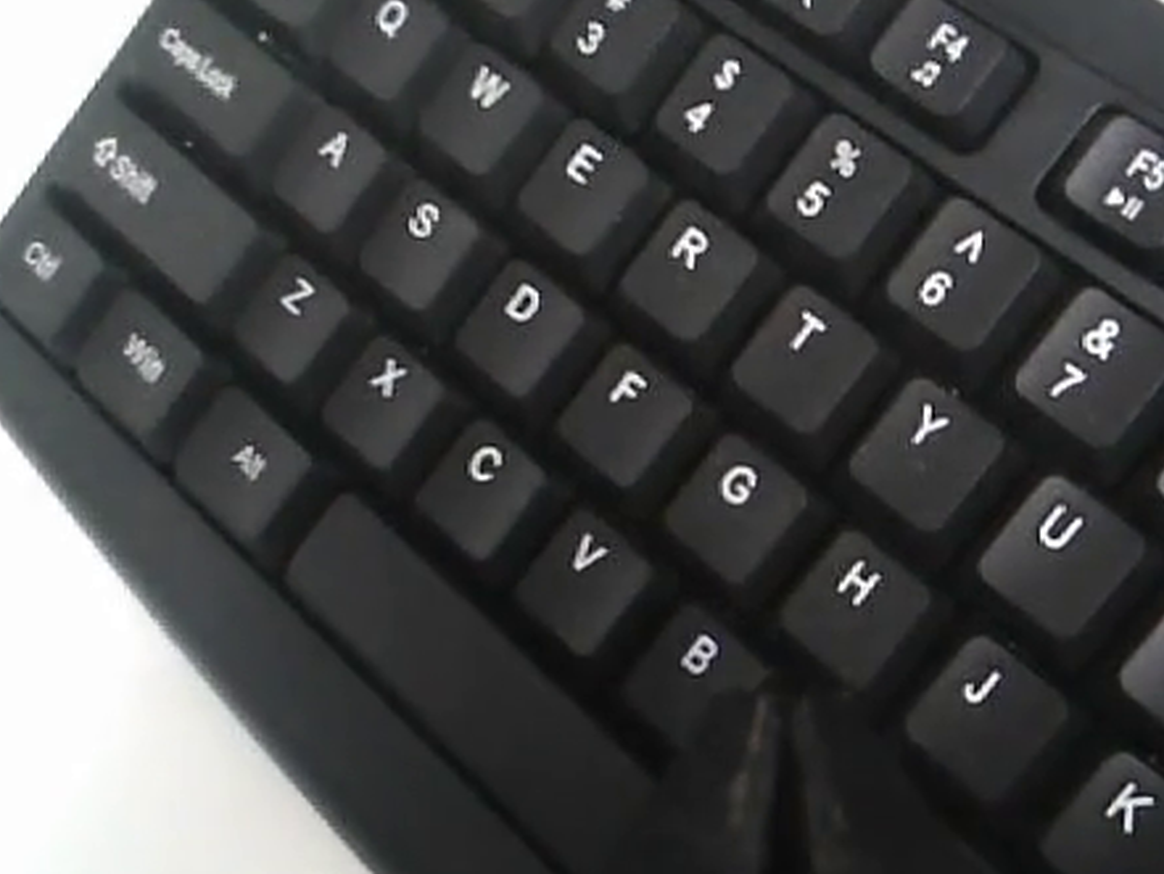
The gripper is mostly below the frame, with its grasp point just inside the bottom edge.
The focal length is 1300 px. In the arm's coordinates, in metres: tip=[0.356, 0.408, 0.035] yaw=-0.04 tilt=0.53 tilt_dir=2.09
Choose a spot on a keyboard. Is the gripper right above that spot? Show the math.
Keyboard: at (552, 331)
Spot straight below the gripper: (849, 810)
Offset right in the image ≈ -0.040 m
Offset up in the image ≈ 0.057 m
Image right, in the arm's axes = (cos(yaw), sin(yaw)) = (cos(-0.04), sin(-0.04)) = (0.999, -0.040)
Image up, in the arm's axes = (-sin(yaw), cos(yaw)) = (0.040, 0.999)
Move = offset right · image right + offset up · image up = -0.040 · (0.999, -0.040) + 0.057 · (0.040, 0.999) = (-0.038, 0.059) m
New position = tip + move = (0.356, 0.408) + (-0.038, 0.059) = (0.318, 0.467) m
Length of the move = √((-0.038)² + 0.059²) = 0.070 m
Lined up (within 0.02 m)? 0.070 ≥ 0.02, so no
